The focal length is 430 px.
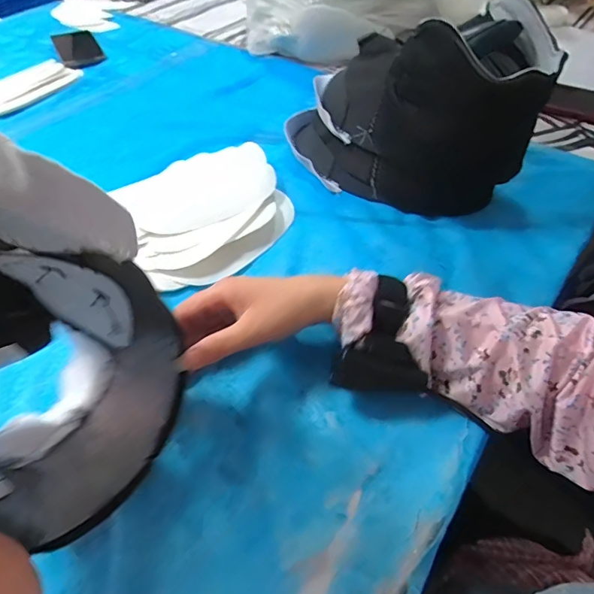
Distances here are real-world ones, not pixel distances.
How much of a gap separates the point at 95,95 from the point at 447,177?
22.02 inches

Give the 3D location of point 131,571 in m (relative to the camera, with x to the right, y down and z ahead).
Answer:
(-0.107, 0.178, 0.282)

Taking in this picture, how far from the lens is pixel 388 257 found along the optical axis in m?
0.458

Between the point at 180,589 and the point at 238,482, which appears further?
the point at 238,482

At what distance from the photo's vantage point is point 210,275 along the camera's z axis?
0.433m

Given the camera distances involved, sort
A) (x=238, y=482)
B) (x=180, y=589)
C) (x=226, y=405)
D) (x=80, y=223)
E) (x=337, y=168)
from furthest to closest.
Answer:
(x=337, y=168) → (x=226, y=405) → (x=238, y=482) → (x=180, y=589) → (x=80, y=223)

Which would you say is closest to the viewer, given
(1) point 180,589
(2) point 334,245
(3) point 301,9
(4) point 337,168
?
(1) point 180,589

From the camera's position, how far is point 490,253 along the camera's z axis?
1.488ft

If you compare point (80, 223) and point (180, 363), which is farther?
point (180, 363)

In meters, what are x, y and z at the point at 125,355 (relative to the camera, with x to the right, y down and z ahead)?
(-0.132, 0.045, 0.328)

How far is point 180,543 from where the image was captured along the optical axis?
0.290 m

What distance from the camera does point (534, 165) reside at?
511mm

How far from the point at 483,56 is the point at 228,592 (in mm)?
512

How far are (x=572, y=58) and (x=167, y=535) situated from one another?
0.838 meters

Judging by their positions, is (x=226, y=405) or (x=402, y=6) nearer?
(x=226, y=405)

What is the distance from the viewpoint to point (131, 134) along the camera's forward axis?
60.6 cm

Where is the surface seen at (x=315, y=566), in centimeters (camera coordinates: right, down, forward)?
(1.2, 17.1, 27.8)

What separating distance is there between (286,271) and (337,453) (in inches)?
7.37

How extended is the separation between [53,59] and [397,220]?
0.677 meters

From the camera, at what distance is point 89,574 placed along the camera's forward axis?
0.282 m

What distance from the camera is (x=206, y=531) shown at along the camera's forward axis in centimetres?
29.3

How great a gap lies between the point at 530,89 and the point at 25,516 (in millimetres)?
478

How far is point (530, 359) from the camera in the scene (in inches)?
12.34
